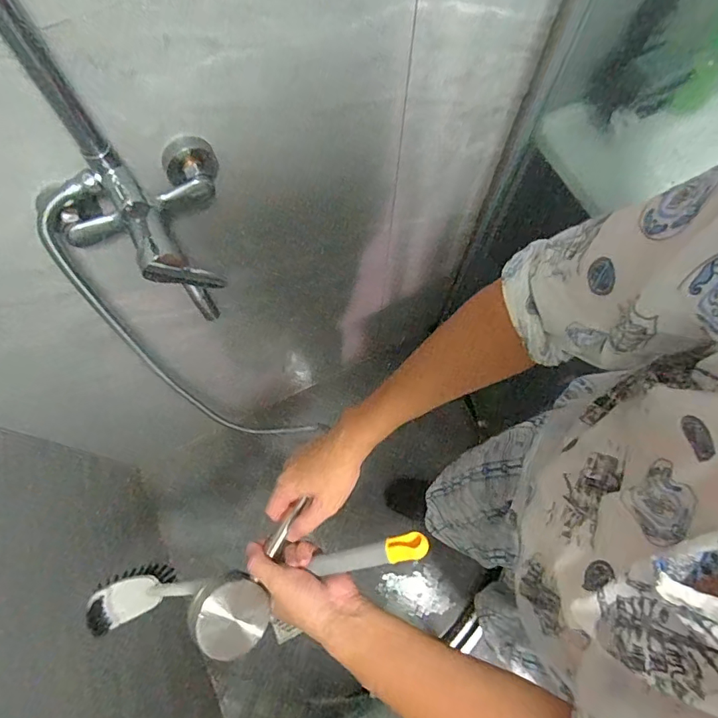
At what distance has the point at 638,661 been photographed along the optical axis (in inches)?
10.41

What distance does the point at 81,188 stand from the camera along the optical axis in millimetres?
459

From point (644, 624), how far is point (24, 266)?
2.303 feet

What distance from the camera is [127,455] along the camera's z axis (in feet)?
4.301

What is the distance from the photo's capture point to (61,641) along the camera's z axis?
2.786 feet

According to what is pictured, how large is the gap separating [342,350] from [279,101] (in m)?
0.773

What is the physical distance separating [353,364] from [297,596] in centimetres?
88.3

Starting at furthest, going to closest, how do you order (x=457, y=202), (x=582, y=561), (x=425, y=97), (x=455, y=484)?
1. (x=457, y=202)
2. (x=455, y=484)
3. (x=425, y=97)
4. (x=582, y=561)

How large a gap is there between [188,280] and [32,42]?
25.0cm

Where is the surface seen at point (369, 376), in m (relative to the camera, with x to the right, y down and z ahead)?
(0.029, 0.050, 1.365)

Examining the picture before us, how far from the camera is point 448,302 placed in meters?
1.129

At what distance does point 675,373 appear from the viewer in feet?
0.901

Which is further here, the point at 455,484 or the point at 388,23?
the point at 455,484

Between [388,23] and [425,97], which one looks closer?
[388,23]

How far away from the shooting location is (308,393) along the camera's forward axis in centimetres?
137.2

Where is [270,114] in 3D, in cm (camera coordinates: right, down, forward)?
(-10.4, -28.6, 55.9)

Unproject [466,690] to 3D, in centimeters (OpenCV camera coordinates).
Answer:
(8.6, 26.6, 38.3)

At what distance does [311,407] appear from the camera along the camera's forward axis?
1391 millimetres

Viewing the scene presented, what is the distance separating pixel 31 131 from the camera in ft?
1.457

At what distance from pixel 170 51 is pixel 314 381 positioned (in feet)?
3.200

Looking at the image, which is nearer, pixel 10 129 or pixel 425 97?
pixel 10 129

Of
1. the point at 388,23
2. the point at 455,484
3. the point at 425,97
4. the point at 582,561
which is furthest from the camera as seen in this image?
the point at 455,484

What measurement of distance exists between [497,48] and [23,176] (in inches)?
23.07
